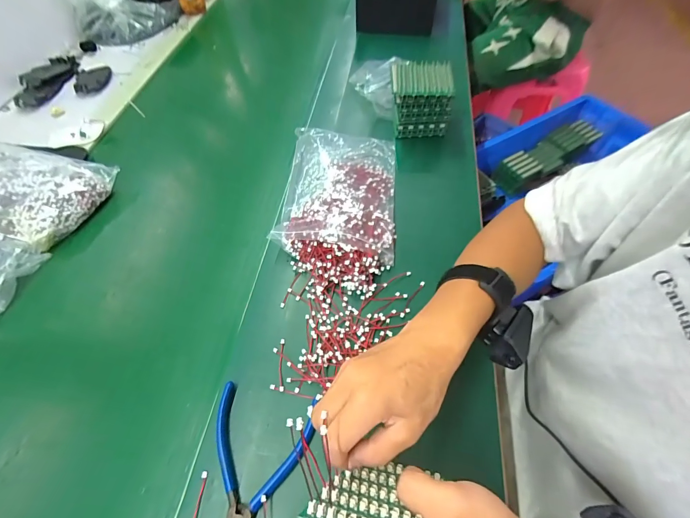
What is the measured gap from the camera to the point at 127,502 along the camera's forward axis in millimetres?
326

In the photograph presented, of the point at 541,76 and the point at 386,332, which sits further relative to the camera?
the point at 541,76

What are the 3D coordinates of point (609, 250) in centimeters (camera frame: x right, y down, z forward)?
(23.5, -0.8, 29.3)

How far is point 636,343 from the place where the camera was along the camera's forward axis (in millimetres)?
248

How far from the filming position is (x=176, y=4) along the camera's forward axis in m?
0.884

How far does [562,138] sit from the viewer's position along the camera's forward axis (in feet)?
3.399

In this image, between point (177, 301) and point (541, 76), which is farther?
point (541, 76)

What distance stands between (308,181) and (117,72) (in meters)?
0.624

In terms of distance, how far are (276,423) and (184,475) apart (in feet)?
0.333

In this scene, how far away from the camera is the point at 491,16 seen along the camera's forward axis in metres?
1.234

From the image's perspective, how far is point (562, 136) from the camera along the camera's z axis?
3.392 ft

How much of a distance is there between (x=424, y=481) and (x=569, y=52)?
56.82 inches

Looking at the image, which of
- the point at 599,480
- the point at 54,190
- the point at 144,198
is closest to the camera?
the point at 599,480

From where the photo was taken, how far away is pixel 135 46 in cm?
84.7

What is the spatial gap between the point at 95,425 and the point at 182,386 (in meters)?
0.100

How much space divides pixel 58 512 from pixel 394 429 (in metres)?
0.351

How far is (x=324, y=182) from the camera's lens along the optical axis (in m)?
0.515

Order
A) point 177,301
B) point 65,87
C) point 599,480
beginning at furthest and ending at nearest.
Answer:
point 65,87, point 177,301, point 599,480

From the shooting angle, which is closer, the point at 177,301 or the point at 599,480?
the point at 599,480

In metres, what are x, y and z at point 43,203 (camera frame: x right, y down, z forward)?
(-0.439, -0.081, 0.480)

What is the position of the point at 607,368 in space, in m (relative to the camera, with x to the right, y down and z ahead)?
(0.220, 0.092, 0.276)

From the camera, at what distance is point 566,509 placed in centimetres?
34.2

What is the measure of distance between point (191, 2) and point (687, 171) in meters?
1.139
